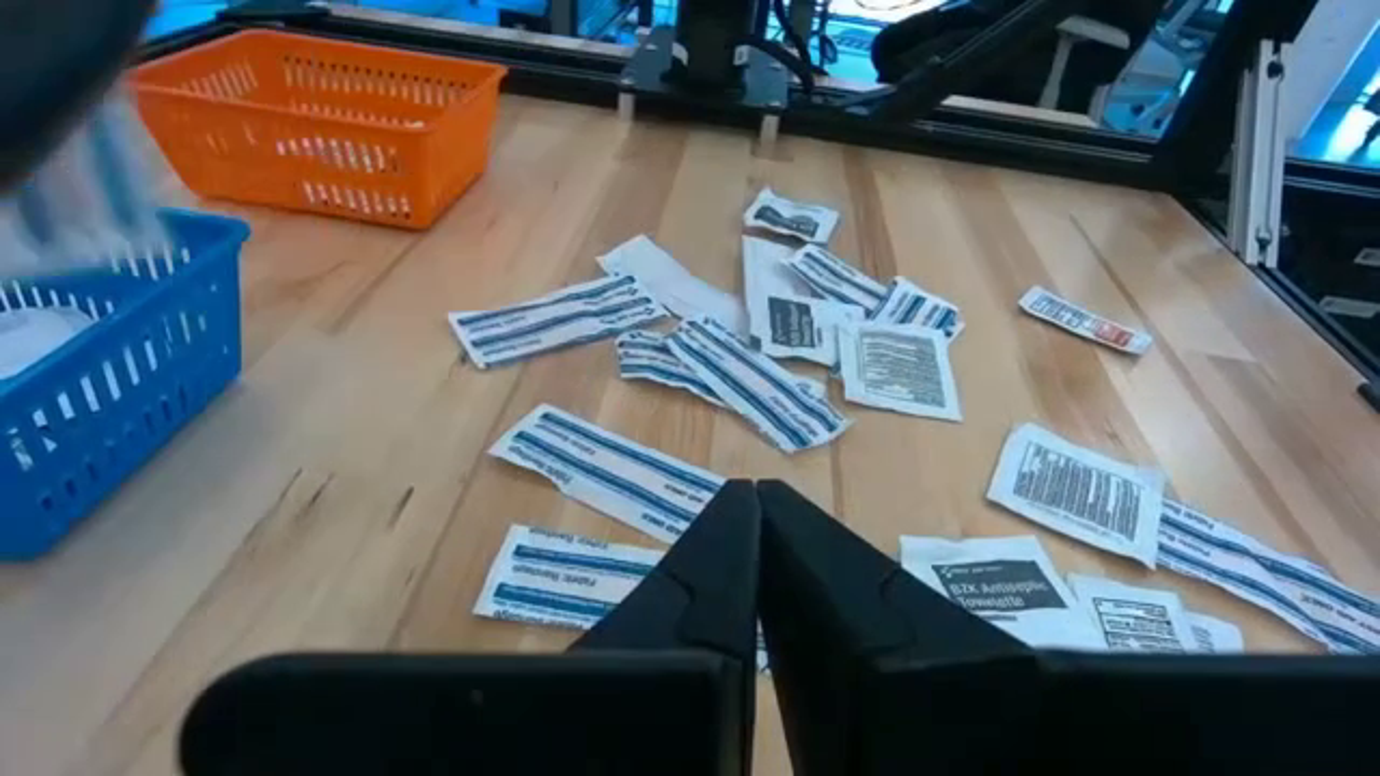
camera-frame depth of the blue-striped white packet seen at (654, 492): 0.233 m
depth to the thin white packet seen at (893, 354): 0.301 m
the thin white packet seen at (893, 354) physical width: 0.049 m
